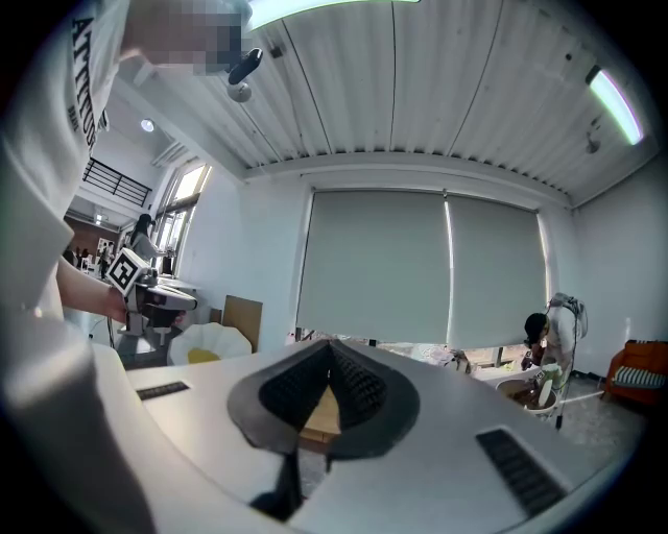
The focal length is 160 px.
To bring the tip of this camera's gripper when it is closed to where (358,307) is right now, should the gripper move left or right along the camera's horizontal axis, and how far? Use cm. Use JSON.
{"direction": "right", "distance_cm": 31.4}

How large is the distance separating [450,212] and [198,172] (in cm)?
573.4

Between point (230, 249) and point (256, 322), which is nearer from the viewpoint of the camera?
point (256, 322)

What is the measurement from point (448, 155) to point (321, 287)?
2221 mm

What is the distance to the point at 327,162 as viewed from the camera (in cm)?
175.2

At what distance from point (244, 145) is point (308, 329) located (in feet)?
8.168

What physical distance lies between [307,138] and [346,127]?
1.540ft

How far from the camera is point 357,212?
1865mm

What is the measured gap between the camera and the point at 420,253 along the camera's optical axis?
5.307 ft

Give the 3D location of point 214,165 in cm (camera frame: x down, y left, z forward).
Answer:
(-134.0, 155.4, 161.7)

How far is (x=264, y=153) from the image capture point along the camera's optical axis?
181.4 cm

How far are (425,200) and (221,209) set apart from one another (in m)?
3.005

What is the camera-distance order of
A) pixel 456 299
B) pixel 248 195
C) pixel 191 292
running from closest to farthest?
pixel 456 299 → pixel 191 292 → pixel 248 195

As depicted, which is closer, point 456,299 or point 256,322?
point 456,299

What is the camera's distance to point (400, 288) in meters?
1.615

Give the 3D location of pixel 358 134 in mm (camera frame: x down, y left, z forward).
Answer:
(-1443, -306, 1426)

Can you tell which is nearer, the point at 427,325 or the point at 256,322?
the point at 427,325

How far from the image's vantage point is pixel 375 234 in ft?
5.811

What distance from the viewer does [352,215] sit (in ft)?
6.146

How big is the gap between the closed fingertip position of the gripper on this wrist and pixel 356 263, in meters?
1.695

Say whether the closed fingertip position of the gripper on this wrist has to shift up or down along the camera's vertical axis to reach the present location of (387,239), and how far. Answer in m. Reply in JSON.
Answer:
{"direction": "up", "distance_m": 0.349}

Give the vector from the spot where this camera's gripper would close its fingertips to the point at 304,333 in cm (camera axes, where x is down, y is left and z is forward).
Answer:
(85.3, 34.4, 188.0)

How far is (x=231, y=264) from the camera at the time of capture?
6.474 feet

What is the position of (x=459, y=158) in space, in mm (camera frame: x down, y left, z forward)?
(-1296, -1557, 1364)

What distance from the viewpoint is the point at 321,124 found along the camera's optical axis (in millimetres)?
1339

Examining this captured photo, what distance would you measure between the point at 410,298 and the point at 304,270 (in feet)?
4.157

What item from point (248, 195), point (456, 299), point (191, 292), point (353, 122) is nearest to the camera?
point (353, 122)
